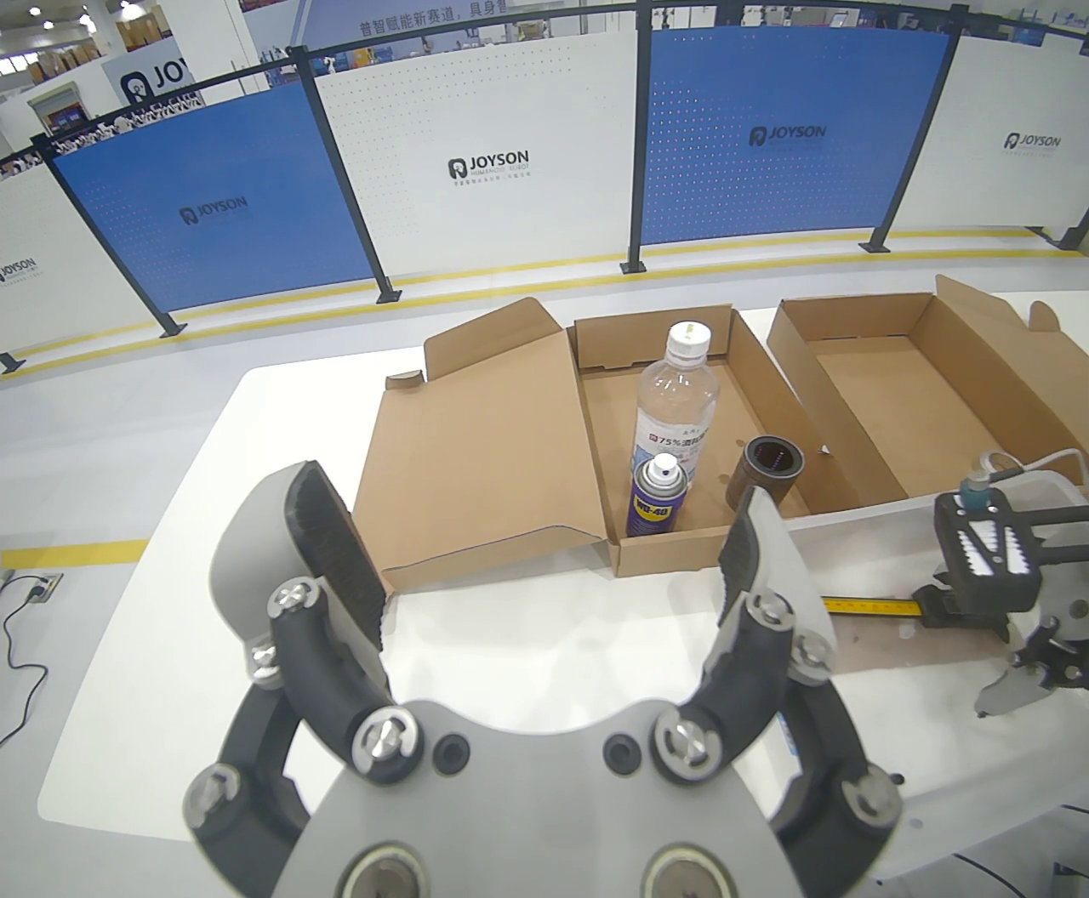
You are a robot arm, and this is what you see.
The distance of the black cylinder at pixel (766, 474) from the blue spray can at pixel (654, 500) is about 4 inches.
